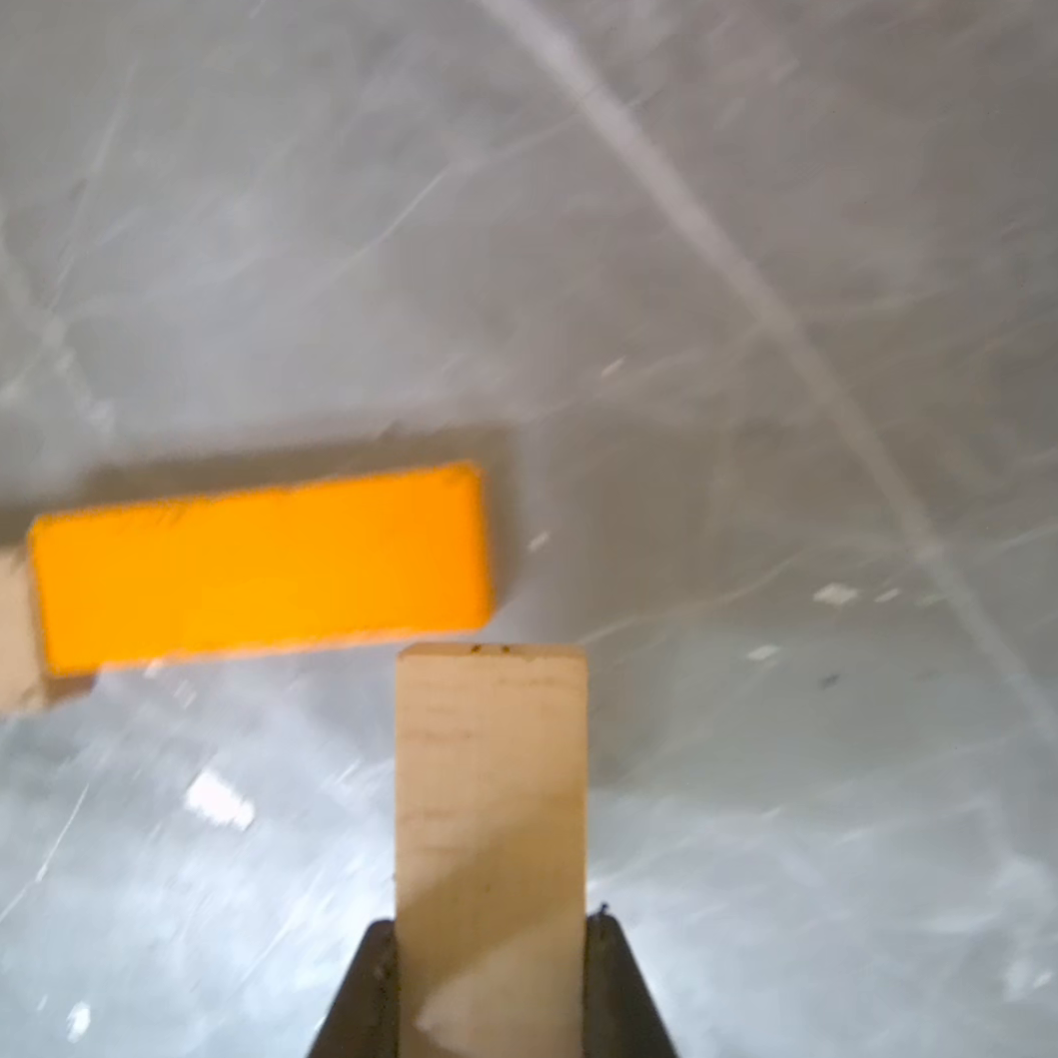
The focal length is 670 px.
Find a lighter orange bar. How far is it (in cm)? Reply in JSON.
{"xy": [328, 562], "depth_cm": 12.8}
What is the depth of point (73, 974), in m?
0.153
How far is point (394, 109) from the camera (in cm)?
13.7
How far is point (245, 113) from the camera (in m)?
0.140
